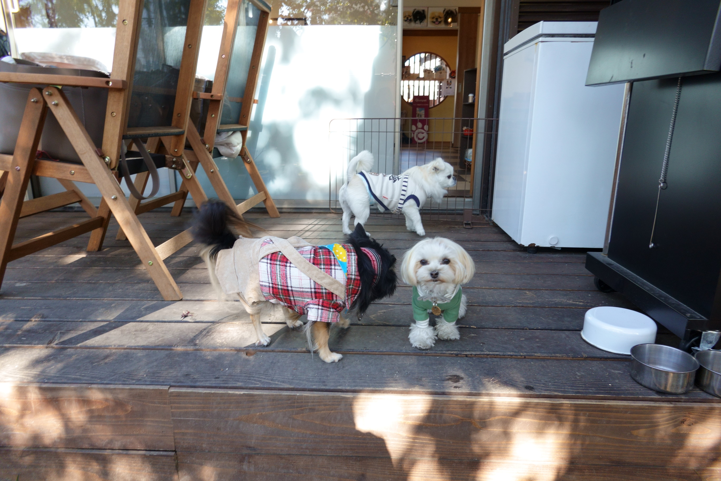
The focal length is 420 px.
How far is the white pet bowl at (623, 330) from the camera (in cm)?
148.1
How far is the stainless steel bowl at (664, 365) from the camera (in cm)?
129.6
